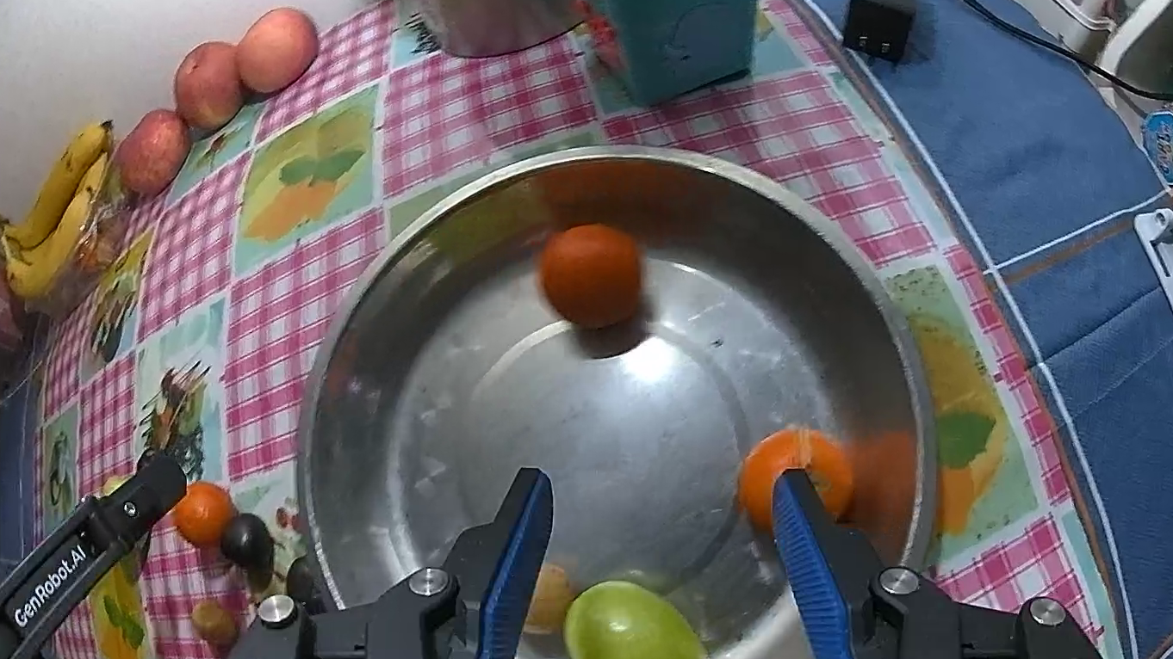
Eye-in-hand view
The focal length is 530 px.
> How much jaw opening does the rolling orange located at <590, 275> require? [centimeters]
3.8
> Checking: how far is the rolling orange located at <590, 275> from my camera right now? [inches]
7.3
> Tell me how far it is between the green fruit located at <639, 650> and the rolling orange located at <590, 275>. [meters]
0.126
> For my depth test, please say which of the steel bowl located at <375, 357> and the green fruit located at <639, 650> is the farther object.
steel bowl
